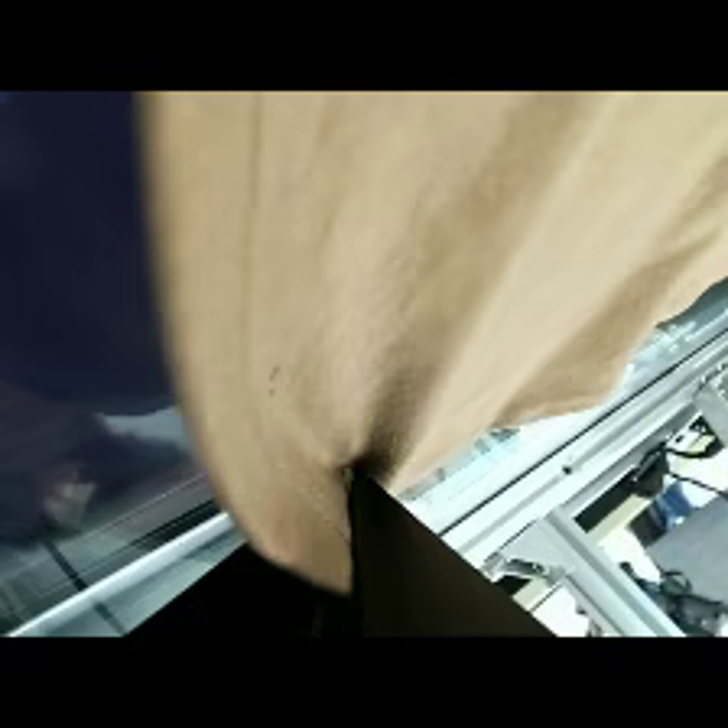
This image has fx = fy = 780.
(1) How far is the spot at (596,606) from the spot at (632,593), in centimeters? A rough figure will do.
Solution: 2 centimeters
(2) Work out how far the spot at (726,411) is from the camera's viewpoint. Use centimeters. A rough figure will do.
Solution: Around 50 centimeters.
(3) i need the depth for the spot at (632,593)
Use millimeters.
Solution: It's 393 millimeters away.
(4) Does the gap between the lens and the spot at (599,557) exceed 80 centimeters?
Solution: no
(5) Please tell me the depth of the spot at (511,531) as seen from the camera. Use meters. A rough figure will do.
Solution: Somewhere near 0.40 meters.
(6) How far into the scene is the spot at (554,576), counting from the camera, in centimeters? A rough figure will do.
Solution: It's about 40 centimeters away.
